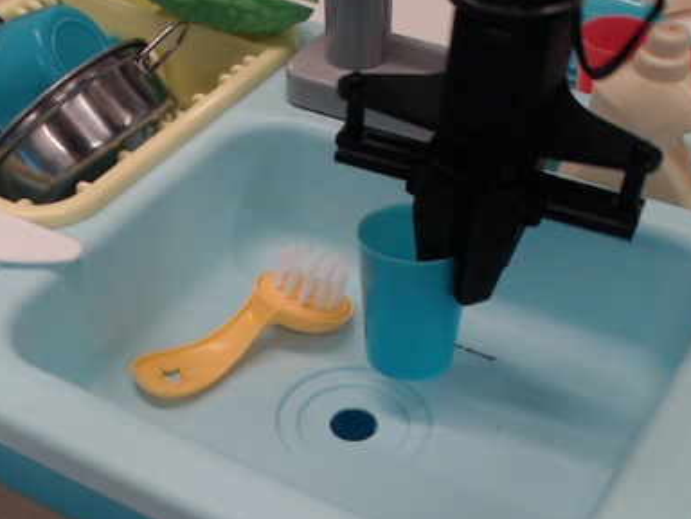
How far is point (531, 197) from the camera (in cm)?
33.8
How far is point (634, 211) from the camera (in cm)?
33.8
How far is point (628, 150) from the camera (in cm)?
32.9
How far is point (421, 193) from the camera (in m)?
0.354
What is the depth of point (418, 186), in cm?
35.3
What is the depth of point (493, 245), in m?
0.356
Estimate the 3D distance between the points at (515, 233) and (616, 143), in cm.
4.0
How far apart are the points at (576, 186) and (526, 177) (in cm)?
1.7
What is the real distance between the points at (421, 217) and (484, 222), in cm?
2.2
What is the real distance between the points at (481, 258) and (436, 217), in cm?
2.1
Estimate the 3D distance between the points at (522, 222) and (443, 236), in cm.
2.9
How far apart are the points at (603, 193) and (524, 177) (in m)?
0.026
